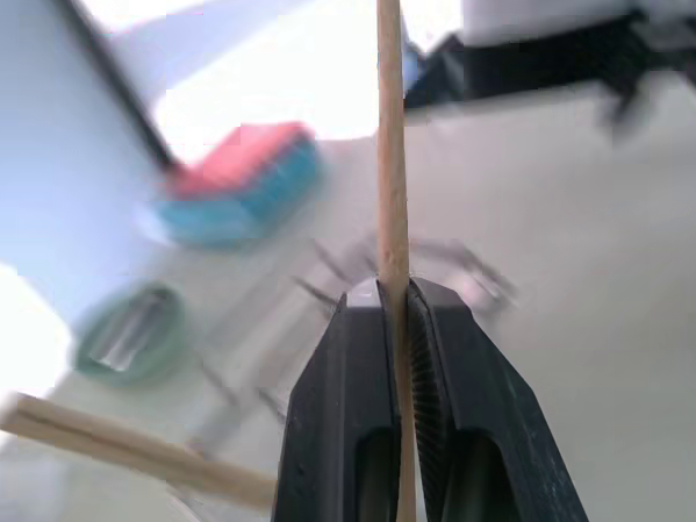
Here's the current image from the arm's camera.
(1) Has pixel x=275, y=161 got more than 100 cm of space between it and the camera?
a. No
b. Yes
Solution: a.
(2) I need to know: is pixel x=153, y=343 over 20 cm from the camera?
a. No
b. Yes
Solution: b.
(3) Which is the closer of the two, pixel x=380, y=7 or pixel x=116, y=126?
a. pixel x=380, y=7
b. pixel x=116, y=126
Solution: a.
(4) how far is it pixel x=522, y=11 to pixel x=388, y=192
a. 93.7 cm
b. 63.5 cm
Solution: a.
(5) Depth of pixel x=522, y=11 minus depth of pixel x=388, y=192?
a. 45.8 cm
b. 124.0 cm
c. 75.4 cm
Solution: c.
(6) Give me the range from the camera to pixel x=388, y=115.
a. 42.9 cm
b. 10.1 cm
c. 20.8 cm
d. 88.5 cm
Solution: b.
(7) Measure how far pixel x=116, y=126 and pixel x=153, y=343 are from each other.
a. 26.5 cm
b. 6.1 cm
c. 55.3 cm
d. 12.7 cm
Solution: c.
